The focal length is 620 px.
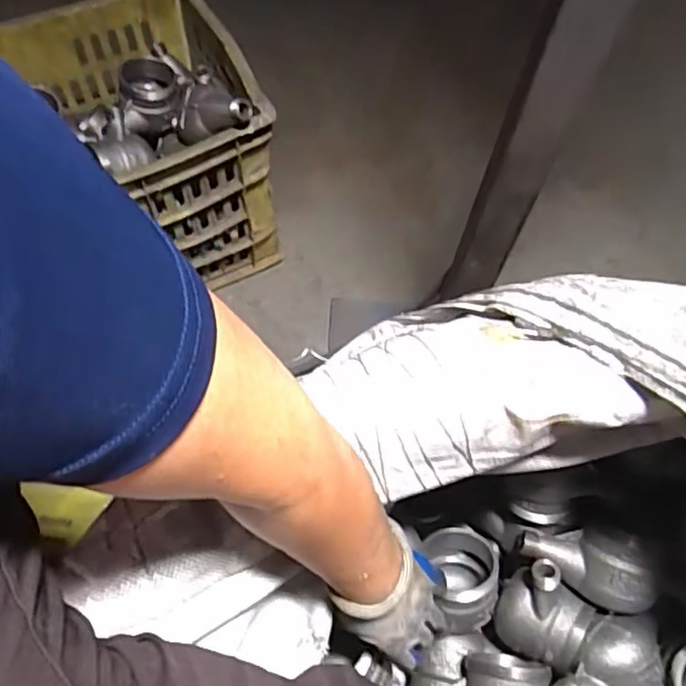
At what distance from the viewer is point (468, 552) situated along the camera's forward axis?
2.099 feet

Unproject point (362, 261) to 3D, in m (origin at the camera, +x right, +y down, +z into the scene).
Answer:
(0.034, -0.144, 1.111)

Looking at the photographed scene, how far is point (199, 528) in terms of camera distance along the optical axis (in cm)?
38.7

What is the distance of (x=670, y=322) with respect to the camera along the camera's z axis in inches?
14.95

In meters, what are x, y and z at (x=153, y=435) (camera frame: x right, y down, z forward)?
(-0.062, 0.030, 0.202)

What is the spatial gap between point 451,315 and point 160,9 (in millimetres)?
789

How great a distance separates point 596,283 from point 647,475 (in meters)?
0.264

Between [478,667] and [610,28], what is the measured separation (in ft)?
1.740

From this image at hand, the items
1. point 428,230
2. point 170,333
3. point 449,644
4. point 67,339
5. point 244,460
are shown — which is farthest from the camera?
point 428,230

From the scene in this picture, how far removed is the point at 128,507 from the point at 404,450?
0.186 meters

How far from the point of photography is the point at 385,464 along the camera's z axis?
1.342ft

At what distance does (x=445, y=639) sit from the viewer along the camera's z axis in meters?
0.602

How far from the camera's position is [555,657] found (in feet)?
1.808

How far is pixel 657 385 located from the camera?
1.207ft

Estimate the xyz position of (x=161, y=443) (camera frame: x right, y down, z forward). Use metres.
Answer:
(-0.061, 0.034, 0.207)

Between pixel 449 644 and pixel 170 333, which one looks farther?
pixel 449 644

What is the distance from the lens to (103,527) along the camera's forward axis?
0.403 m

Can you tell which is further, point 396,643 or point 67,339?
point 396,643

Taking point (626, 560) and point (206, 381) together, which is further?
point (626, 560)

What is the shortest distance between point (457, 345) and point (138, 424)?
0.907 feet

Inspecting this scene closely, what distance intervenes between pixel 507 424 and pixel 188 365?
0.253 m

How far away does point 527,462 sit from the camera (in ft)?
1.497

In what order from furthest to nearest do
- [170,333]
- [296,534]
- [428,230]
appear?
[428,230] → [296,534] → [170,333]
